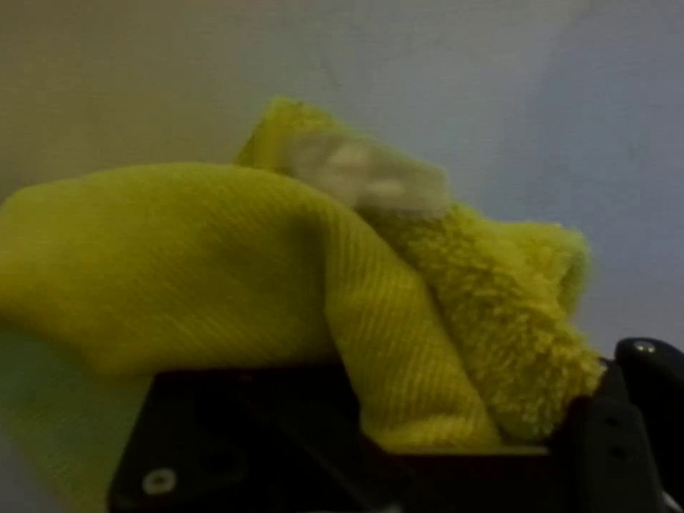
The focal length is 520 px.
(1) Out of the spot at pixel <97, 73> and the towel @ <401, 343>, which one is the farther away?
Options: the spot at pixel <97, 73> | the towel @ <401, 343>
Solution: the spot at pixel <97, 73>
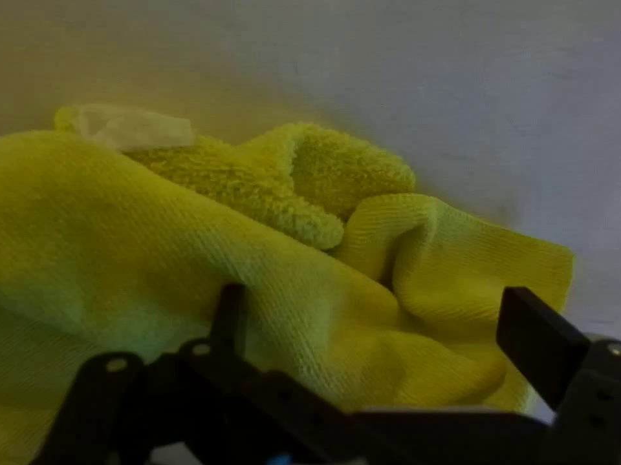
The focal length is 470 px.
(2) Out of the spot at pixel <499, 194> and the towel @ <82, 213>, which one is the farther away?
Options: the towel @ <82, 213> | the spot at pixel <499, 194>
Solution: the spot at pixel <499, 194>
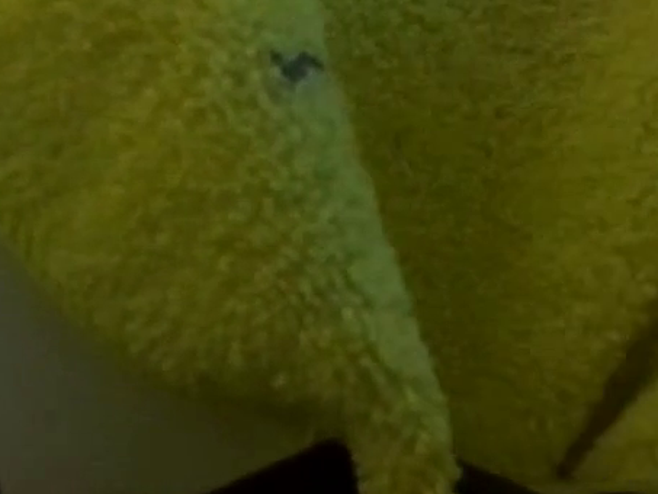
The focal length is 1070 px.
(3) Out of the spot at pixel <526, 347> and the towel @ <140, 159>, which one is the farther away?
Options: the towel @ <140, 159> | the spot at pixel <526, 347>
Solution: the spot at pixel <526, 347>
